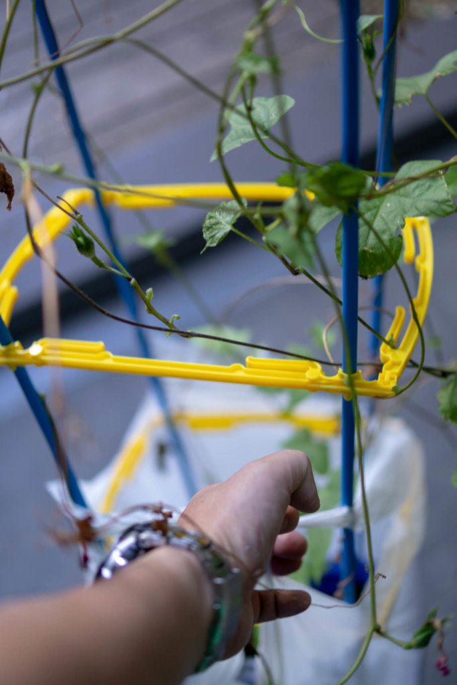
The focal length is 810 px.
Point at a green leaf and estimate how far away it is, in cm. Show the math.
Pixel: (259, 118)
Opposite edges: (211, 155), (288, 95)
Size in the image = sqrt((288 - 211)^2 + (155 - 95)^2) = 98 px
Actual size ≈ 6.2 cm
Depth = focal length * actual size / size in the image = 810 * 6.2 / 98 = 51.2 cm
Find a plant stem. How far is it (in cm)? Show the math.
Pixel: (124, 272)
Opposite edges: (60, 198), (171, 328)
Size in the image = sqrt((171 - 60)^2 + (328 - 198)^2) = 171 px
Actual size ≈ 10.7 cm
Depth = focal length * actual size / size in the image = 810 * 10.7 / 171 = 50.7 cm
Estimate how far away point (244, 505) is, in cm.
48.4
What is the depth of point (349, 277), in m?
0.51
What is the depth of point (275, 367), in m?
0.55
